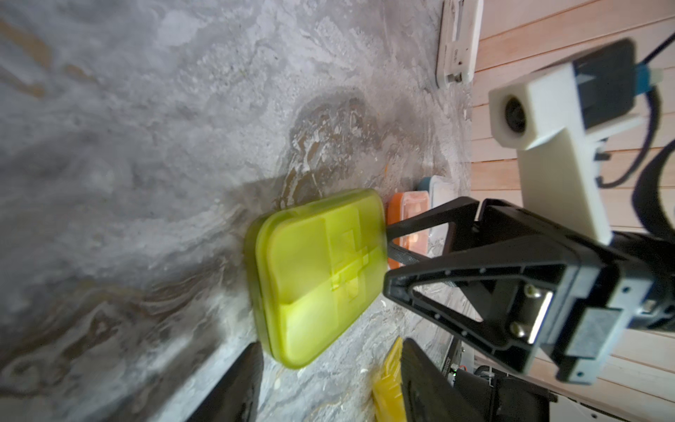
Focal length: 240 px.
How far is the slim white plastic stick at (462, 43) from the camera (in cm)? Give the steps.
Actual size ≈ 4.4 cm
Endpoints: (439, 41), (478, 46)
Size in the image = √((478 − 439)² + (46 − 41)²) = 39 px
Distance = focal length × actual size ÷ size in the image = 240 × 4.4 ÷ 39 = 27.1 cm
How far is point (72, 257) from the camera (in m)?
0.065
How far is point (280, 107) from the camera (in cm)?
11.5
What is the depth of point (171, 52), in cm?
7.9
